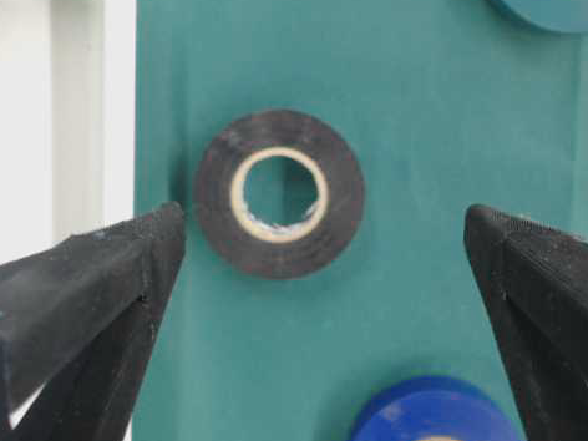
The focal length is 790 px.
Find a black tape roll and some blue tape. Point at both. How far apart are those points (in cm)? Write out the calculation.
Black tape roll: at (269, 251), depth ≈ 31.2 cm
Blue tape: at (421, 409), depth ≈ 31.7 cm
Gap across the image ≈ 8.8 cm
Depth gap = 31.7 − 31.2 = 0.5 cm
Distance = √(gap across the image² + depth gap²) = √(8.8² + 0.5²) = 8.8 cm
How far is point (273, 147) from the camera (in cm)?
31.0
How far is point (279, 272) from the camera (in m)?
0.312
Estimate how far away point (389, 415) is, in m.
0.317
